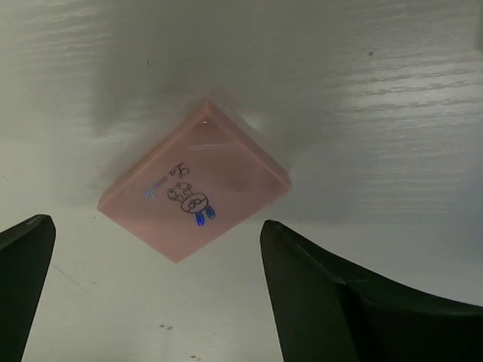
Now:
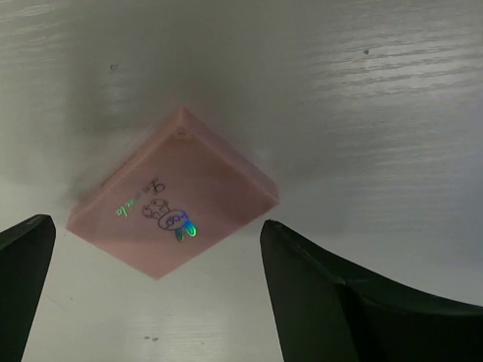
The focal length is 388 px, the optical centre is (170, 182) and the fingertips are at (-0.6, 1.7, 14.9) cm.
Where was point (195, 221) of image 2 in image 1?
[214, 205]
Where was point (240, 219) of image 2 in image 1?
[255, 204]
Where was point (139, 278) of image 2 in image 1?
[159, 261]
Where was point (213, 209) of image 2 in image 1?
[232, 193]
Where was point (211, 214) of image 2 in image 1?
[229, 199]
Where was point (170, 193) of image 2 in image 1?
[194, 177]
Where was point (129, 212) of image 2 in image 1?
[155, 195]
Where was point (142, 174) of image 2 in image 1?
[169, 158]
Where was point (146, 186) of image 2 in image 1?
[172, 169]
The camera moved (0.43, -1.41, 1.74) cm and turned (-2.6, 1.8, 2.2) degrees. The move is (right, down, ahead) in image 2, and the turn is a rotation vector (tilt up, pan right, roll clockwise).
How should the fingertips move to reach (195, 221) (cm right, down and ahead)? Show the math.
Match in image 1: (214, 205)
Lens distortion: small
Without the rotation = (214, 205) rotated by (2.6, -1.8, -2.2) degrees = (202, 186)
Shift in y = 186 − 221 = -35 px
Pixels from centre = 186 − 182 = 4 px
Depth = (focal length × move down − pixels from centre × move ahead) / shift = (388 × (-1.41) − 4 × 1.74) / (-35) = (-547.08 − 6.96) / (-35) = -554.04 / (-35) = 15.8 cm
Right of the camera = (x − centre x) × depth / focal length = (195 − 170) × 15.8 / 388 = 1.0 cm
Down from the camera = (y − centre y) × depth / focal length = (221 − 182) × 15.8 / 388 = 1.6 cm
Offset = (right, down, depth) − fingertips = (1.0, 1.6, 15.8) − (-0.6, 1.7, 14.9) = (1.6, -0.1, 0.9) cm
Would the fingertips close on that exact spot? maybe
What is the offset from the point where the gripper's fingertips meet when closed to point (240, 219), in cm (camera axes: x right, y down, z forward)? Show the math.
Match in image 1: (255, 204)
Lens distortion: small
Without the rotation = (255, 204) rotated by (2.6, -1.8, -2.2) degrees = (243, 183)
Shift in y = 183 − 219 = -36 px
Pixels from centre = 183 − 182 = 1 px
Depth = (focal length × move down − pixels from centre × move ahead) / shift = (388 × (-1.41) − 1 × 1.74) / (-36) = (-547.08 − 1.74) / (-36) = -548.82 / (-36) = 15.2 cm
Right of the camera = (x − centre x) × depth / focal length = (240 − 170) × 15.2 / 388 = 2.7 cm
Down from the camera = (y − centre y) × depth / focal length = (219 − 182) × 15.2 / 388 = 1.4 cm
Offset = (right, down, depth) − fingertips = (2.7, 1.4, 15.2) − (-0.6, 1.7, 14.9) = (3.3, -0.3, 0.3) cm
Would the fingertips close on that exact spot? maybe
